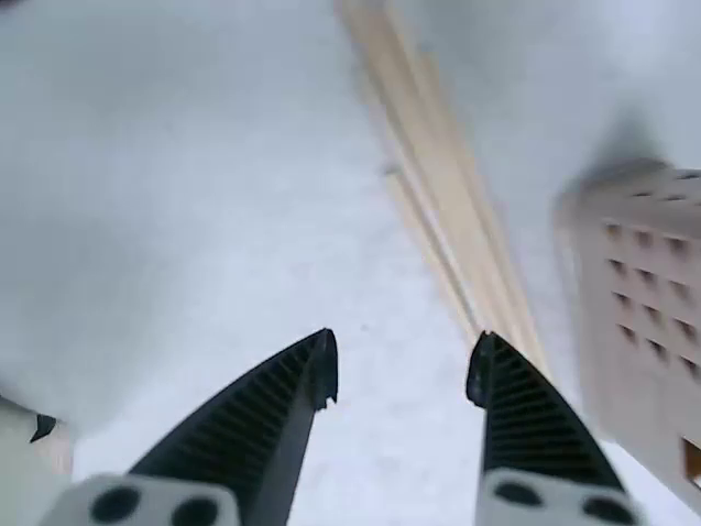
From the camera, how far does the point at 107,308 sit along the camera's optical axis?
20.4 centimetres

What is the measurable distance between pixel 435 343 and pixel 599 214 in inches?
3.70

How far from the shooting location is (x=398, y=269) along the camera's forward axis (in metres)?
0.219

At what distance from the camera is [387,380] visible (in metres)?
0.232

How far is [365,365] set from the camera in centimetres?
22.8

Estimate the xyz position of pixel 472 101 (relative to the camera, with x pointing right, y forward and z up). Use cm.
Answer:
(5.1, 20.7, 6.8)

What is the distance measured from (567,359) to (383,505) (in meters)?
0.119

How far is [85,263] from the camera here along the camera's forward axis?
0.198 meters

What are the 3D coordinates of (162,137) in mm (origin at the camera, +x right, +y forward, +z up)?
(-71, 191, 48)

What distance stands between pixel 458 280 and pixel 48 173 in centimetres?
17.0

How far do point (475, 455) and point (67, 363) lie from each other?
0.192 metres

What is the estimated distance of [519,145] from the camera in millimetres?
215

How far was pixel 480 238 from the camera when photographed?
0.221 m

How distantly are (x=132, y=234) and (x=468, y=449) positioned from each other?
0.187 meters

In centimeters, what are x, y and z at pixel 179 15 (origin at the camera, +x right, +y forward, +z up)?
(-6.2, 18.3, 9.0)

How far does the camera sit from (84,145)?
18.8cm

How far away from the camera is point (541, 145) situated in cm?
21.6

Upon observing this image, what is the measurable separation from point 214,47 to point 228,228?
0.068 meters
